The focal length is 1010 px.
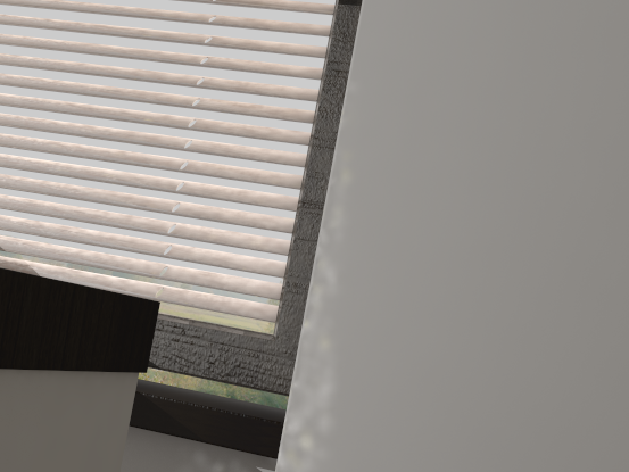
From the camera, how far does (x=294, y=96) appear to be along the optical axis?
160 cm

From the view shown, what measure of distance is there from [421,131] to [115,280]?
2.09ft

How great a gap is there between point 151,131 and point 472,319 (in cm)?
1055

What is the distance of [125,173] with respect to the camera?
5.46 ft

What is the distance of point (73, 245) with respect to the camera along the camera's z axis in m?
10.9

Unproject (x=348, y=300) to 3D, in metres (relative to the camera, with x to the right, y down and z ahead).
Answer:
(0.04, 0.08, 1.23)

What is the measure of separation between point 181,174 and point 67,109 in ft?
33.2

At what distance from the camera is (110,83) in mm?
11141

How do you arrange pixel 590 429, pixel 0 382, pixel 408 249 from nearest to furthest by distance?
1. pixel 0 382
2. pixel 590 429
3. pixel 408 249

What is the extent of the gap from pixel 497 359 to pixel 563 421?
0.10m

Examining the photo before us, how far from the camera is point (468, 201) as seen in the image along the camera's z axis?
3.99ft

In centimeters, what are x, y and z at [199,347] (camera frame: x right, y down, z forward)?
(-18, 17, 154)

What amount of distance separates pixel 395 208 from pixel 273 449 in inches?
13.6

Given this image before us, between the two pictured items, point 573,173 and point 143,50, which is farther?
point 143,50

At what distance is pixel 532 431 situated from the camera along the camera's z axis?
1.16m

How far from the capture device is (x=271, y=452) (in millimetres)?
1281

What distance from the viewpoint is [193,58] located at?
5.43 feet

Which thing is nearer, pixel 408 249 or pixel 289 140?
pixel 408 249

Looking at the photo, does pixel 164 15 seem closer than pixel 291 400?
No

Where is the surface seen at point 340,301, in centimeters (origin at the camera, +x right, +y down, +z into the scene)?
(3, 8, 123)

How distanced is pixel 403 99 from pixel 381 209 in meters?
0.14

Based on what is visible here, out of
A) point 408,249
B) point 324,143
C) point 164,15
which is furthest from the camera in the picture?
point 164,15

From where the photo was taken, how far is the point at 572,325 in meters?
1.17
